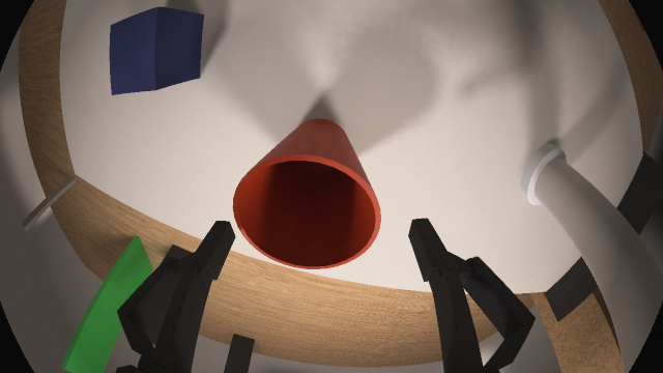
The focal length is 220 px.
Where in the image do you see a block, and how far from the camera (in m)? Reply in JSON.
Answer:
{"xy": [154, 50], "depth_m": 0.096}

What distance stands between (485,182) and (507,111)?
91 millimetres

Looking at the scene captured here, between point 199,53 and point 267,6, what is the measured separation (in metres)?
0.08

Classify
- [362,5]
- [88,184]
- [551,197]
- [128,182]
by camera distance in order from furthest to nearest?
[88,184] > [128,182] > [551,197] > [362,5]

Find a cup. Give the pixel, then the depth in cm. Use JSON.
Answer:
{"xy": [309, 200], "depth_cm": 18.5}

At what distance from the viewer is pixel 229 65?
163 millimetres

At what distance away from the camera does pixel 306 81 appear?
0.17 meters

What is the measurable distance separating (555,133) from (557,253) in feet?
1.29

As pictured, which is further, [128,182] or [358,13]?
[128,182]

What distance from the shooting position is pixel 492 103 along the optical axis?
17.0cm

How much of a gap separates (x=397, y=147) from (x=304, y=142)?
0.398 ft

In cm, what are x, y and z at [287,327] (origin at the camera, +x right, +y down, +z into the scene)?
(-50.5, 162.2, 210.7)

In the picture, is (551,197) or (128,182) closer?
(551,197)

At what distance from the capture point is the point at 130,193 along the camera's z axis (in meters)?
0.25

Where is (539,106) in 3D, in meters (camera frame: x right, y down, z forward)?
(0.245, -0.095, 0.161)

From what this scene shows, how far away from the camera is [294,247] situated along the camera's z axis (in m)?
0.15

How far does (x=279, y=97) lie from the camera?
18.1cm

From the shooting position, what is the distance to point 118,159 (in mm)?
215

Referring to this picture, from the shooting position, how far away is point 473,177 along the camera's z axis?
218mm
